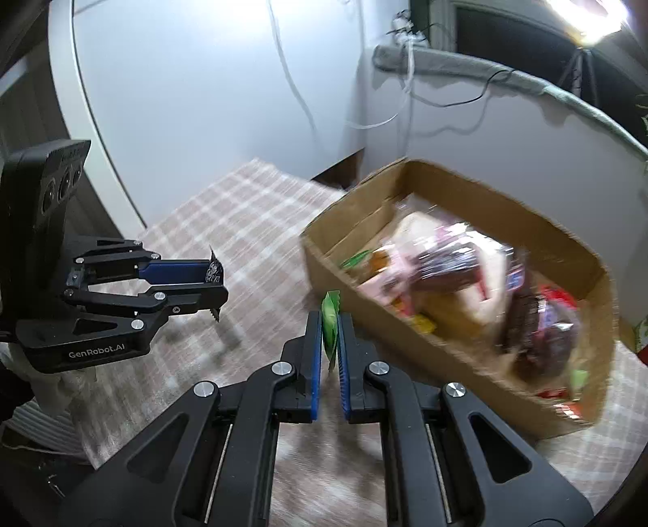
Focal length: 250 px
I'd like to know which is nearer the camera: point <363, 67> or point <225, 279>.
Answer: Point <225, 279> sits closer.
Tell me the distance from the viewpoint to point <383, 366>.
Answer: The depth is 7.9 cm.
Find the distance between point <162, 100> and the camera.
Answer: Looks like 25.6 cm.
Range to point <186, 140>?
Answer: 32.3 cm from the camera.
